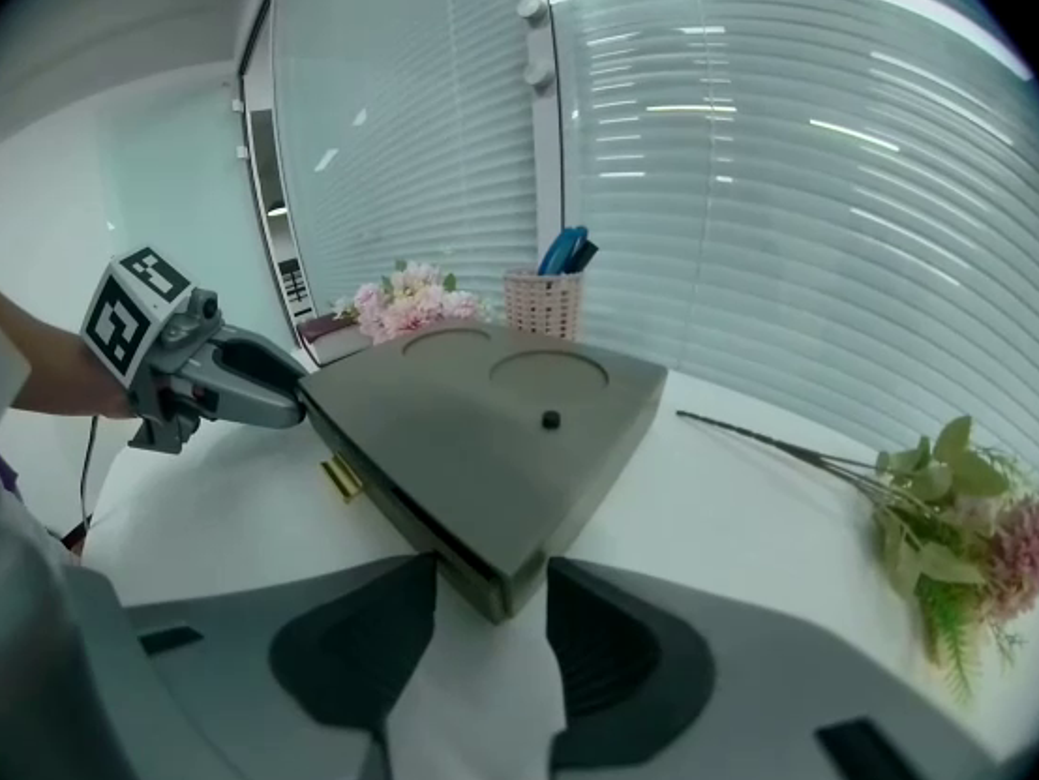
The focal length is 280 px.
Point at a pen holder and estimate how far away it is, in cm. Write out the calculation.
Pixel: (541, 304)
Endpoints: (504, 299), (581, 307)
Apparent span = √((581 − 504)² + (307 − 299)²) = 77 px
Real span ≈ 7.9 cm
Distance = focal length × real span ÷ apparent span = 280 × 7.9 ÷ 77 = 28.7 cm
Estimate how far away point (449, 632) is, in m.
0.110
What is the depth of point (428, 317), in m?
0.310
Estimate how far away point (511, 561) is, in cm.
8.9
